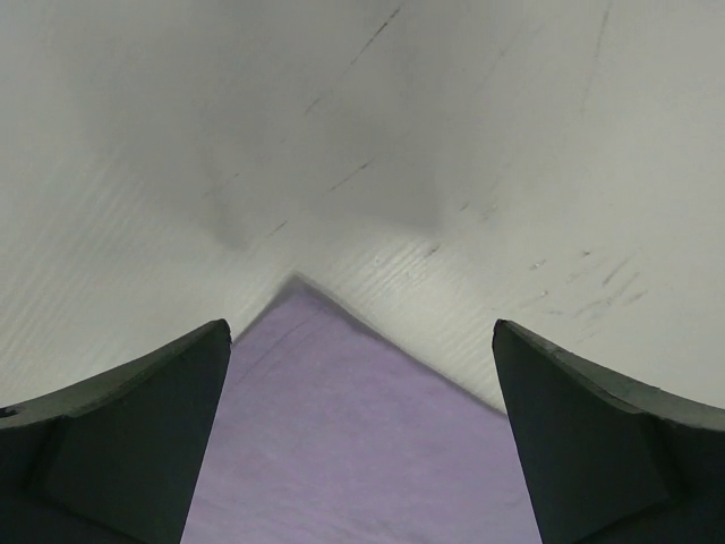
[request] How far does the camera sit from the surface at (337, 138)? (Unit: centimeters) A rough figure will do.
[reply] 16
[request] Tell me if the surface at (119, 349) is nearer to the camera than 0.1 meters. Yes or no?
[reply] no
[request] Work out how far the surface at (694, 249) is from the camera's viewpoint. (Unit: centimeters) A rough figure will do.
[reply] 20
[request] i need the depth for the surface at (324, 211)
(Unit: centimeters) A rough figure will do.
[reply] 17
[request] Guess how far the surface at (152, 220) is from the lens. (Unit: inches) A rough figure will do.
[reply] 6
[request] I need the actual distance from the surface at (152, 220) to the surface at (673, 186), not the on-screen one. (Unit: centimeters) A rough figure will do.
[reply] 21
